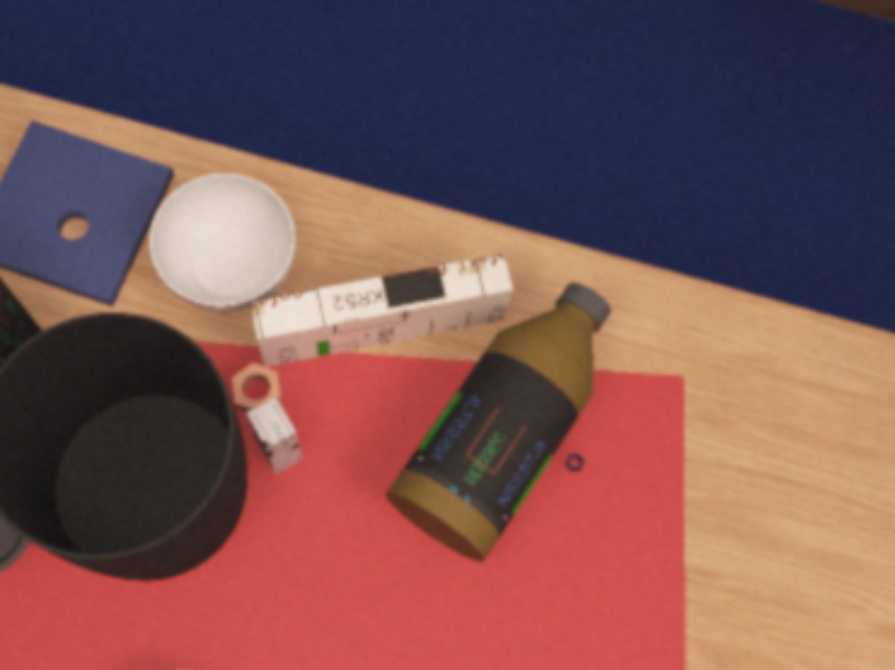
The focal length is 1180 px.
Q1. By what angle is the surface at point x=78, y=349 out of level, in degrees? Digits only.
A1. 89

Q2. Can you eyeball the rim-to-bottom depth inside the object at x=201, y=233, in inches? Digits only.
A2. 1.4

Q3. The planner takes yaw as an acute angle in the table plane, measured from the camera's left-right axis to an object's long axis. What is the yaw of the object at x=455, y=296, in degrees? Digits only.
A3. 13

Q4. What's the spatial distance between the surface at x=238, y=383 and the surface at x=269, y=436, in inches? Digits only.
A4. 2.8

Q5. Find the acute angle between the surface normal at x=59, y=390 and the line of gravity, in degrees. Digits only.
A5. 87

